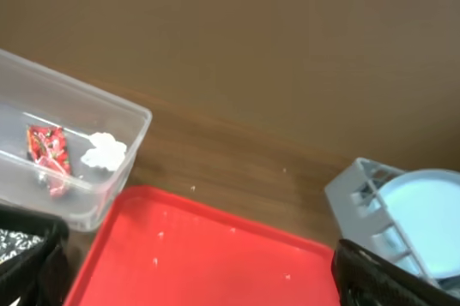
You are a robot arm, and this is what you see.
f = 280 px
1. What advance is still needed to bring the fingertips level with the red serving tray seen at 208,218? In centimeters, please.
About 29.2 centimeters.
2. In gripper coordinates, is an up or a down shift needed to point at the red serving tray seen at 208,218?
Move the gripper down.
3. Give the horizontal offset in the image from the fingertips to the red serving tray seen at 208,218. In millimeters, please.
13 millimeters to the right, roughly.
